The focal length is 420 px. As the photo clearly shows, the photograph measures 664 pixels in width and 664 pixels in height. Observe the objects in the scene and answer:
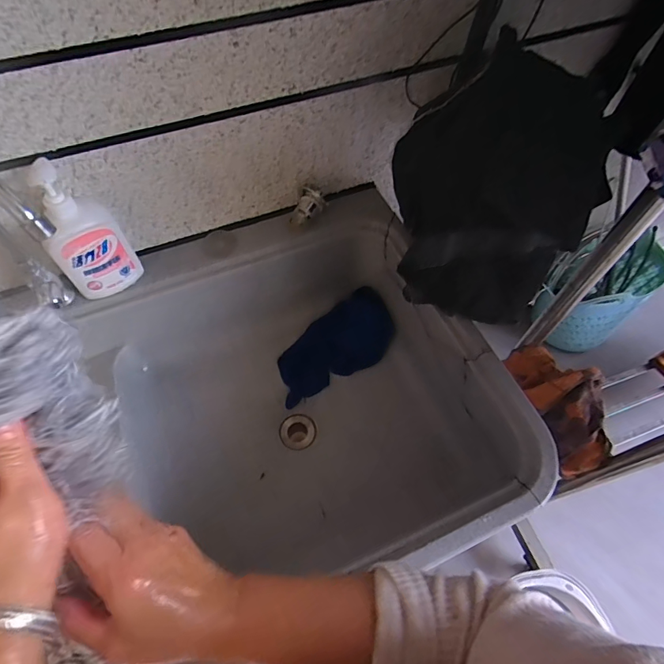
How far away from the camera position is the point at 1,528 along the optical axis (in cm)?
22.0

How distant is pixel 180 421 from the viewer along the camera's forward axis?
70.8 centimetres

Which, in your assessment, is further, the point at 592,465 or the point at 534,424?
the point at 592,465

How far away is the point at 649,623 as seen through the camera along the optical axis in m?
1.203

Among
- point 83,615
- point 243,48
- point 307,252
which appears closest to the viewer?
point 83,615

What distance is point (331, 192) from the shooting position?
748mm

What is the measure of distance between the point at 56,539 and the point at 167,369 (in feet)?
1.707

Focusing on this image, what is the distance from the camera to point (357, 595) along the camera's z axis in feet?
0.965

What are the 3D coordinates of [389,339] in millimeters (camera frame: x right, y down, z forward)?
(110, 14, 808)

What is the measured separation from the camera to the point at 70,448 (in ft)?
0.817

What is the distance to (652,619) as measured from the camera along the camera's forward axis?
3.943 ft

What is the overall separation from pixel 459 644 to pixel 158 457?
536 mm

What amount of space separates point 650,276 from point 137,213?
6.455 feet

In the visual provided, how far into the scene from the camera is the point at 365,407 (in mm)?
768

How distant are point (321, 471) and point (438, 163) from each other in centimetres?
50.1

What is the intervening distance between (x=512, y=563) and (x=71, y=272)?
52.70 inches

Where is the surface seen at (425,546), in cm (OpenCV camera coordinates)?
(10.4, 23.9, 47.1)

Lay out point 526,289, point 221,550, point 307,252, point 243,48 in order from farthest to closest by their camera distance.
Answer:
point 307,252, point 221,550, point 526,289, point 243,48

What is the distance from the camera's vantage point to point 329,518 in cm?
66.7

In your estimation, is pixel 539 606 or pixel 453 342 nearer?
pixel 539 606

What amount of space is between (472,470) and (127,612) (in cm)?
51.9

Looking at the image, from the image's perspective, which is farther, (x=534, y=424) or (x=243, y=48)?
(x=534, y=424)

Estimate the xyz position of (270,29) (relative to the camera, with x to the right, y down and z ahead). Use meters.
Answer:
(-0.072, -0.352, 0.493)
